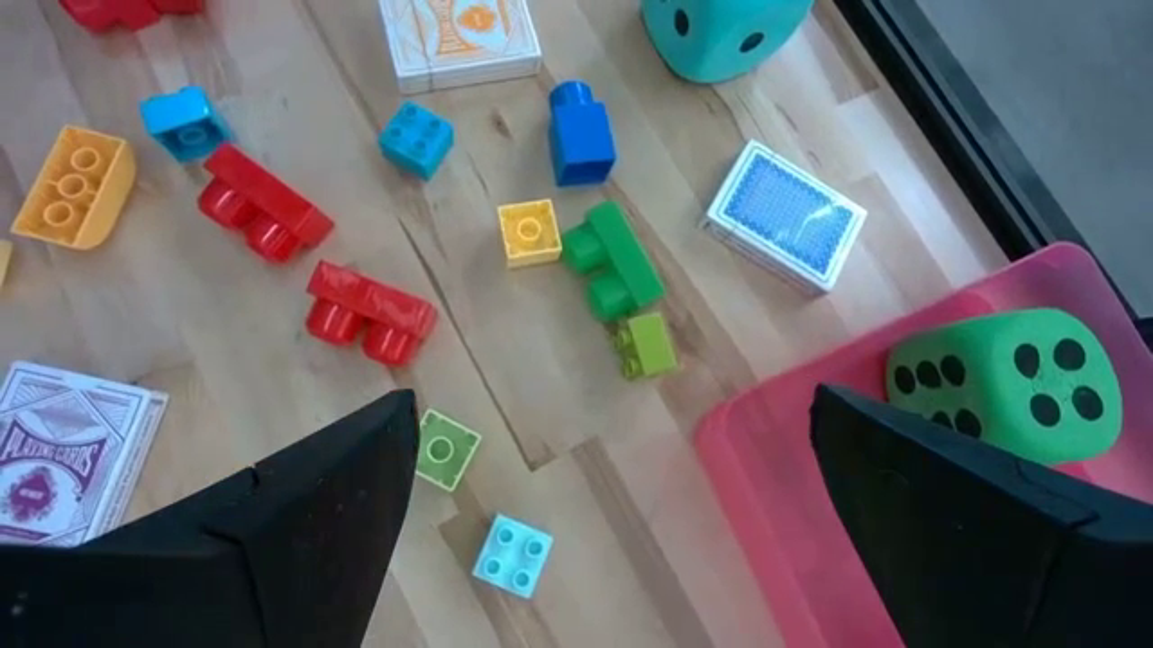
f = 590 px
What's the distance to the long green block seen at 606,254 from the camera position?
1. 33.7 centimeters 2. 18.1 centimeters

1

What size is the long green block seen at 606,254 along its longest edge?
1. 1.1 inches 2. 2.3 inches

2

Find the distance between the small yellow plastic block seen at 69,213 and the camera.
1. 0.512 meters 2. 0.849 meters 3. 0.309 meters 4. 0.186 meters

3

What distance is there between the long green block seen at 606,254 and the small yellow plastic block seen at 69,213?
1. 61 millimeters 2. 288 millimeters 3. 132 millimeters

2

